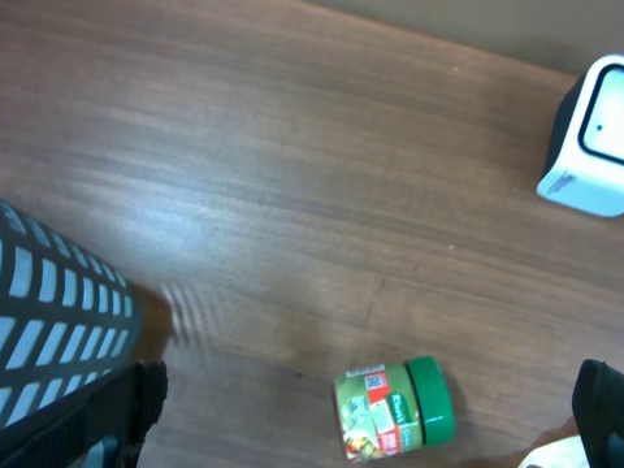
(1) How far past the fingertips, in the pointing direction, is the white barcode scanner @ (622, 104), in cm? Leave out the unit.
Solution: 31.4
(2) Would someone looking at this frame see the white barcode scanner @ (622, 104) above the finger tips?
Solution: yes
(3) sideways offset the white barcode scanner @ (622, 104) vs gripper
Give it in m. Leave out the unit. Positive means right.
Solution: 0.228
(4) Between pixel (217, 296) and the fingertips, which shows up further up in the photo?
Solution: pixel (217, 296)
